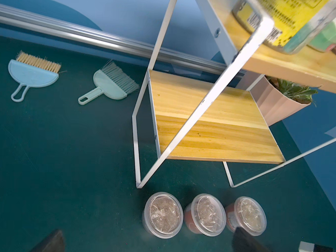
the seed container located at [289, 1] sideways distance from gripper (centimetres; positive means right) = 11.1
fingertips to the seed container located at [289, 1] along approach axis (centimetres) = 10.1
